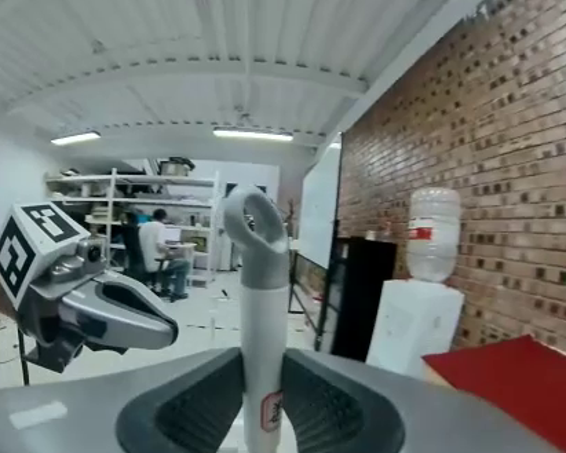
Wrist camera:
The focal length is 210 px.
Q1. Depth of the spot at pixel (294, 121) from the viewer? Answer in feet. Answer in JSON.
A1. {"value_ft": 10.5}

Q2. Depth of the spot at pixel (196, 296) from the viewer? Answer in feet. Answer in JSON.
A2. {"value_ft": 8.6}

Q3. Depth of the spot at pixel (190, 232) from the viewer? Answer in feet. Answer in JSON.
A3. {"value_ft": 11.0}

Q4. Depth of the spot at pixel (171, 179) from the viewer? Answer in feet. Answer in JSON.
A4. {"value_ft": 10.0}

Q5. Depth of the spot at pixel (95, 342) from the viewer? Answer in feet. Answer in JSON.
A5. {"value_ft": 0.4}

Q6. Depth of the spot at pixel (303, 99) from the viewer? Answer in feet. Answer in JSON.
A6. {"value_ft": 8.6}

Q7. Is the spot at pixel (270, 424) less than 0.1 feet away from where the picture was taken? Answer in JSON.
A7. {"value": false}

